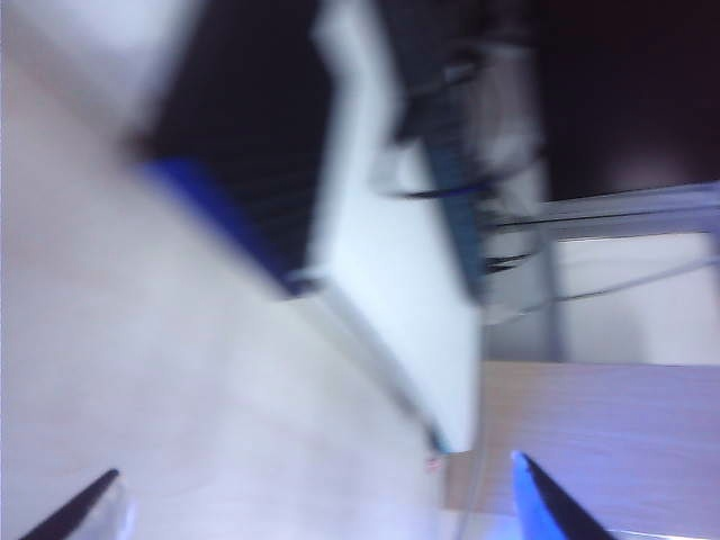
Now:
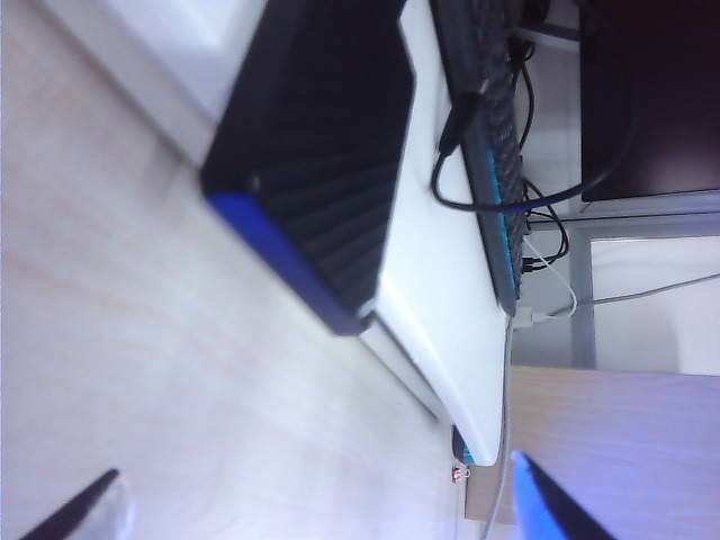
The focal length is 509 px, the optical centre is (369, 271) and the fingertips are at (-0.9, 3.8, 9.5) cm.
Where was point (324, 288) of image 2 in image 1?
[272, 244]
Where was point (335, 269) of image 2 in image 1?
[282, 229]
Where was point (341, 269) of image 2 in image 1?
[288, 230]
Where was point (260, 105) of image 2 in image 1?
[200, 90]
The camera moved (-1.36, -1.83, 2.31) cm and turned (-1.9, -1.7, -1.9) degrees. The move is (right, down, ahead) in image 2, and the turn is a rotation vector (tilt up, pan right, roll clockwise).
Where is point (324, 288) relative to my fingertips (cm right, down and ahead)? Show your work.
Same point in image 1: (272, 244)
Lens distortion: small
With the camera's turn undone = (272, 244) rotated by (1.9, 1.7, 1.9) degrees = (289, 224)
Parallax in y = 224 - 288 = -64 px
Pixels from centre = 224 - 271 = -47 px
Depth = (focal length · move down - pixels from centre · move ahead) / parallax = (509 · (-1.83) - (-47) · 2.31) / (-64) = (-931.47 - (-108.57)) / (-64) = -822.9 / (-64) = 12.9 cm
Right of the camera = (x - centre x) · depth / focal length = (324 - 369) · 12.9 / 509 = -1.1 cm
Down from the camera = (y - centre y) · depth / focal length = (288 - 271) · 12.9 / 509 = 0.4 cm
Offset = (right, down, depth) - fingertips = (-1.1, 0.4, 12.9) - (-0.9, 3.8, 9.5) = (-0.2, -3.4, 3.4) cm
Would closing now pinch that exact spot? no
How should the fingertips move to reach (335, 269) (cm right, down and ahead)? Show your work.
Same point in image 1: (282, 229)
Lens distortion: small
With the camera's turn undone = (282, 229) rotated by (1.9, 1.7, 1.9) degrees = (299, 210)
Parallax in y = 210 - 269 = -59 px
Pixels from centre = 210 - 271 = -61 px
Depth = (focal length · move down - pixels from centre · move ahead) / parallax = (509 · (-1.83) - (-61) · 2.31) / (-59) = (-931.47 - (-140.91)) / (-59) = -790.56 / (-59) = 13.4 cm
Right of the camera = (x - centre x) · depth / focal length = (335 - 369) · 13.4 / 509 = -0.9 cm
Down from the camera = (y - centre y) · depth / focal length = (269 - 271) · 13.4 / 509 = -0.1 cm
Offset = (right, down, depth) - fingertips = (-0.9, -0.1, 13.4) - (-0.9, 3.8, 9.5) = (0.0, -3.9, 3.9) cm
Would closing now pinch that exact spot? no
